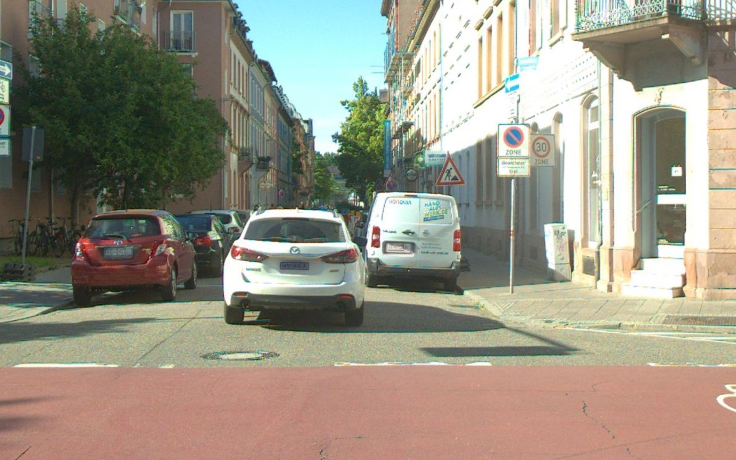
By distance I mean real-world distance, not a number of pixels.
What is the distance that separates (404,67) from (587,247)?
48458 millimetres

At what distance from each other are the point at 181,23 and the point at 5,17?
2571cm

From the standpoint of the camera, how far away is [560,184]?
74.0 ft

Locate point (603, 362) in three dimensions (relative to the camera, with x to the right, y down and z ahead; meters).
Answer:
(2.24, 1.20, 9.47)

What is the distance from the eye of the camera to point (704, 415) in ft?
22.8

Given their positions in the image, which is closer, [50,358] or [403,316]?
[50,358]

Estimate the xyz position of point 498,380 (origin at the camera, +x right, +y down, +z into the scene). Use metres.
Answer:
(1.09, 1.19, 8.31)

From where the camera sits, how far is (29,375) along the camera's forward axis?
890 centimetres

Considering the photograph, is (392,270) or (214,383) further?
(392,270)

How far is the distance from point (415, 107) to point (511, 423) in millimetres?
58622

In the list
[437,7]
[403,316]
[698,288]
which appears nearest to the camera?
[403,316]

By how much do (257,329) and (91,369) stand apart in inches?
134

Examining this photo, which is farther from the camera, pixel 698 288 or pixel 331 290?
pixel 698 288

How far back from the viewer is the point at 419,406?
7.45m

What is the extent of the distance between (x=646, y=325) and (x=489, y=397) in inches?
249

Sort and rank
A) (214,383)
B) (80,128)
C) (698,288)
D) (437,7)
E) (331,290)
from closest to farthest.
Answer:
(214,383)
(331,290)
(698,288)
(80,128)
(437,7)

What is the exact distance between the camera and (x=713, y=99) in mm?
15677

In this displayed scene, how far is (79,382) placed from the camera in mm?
8421

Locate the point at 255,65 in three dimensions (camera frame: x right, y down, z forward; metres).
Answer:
(-8.49, -11.85, 75.23)

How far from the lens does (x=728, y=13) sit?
51.2 feet

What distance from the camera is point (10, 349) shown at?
35.1 feet

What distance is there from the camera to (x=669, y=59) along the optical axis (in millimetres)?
16426

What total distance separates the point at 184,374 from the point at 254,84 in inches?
2763
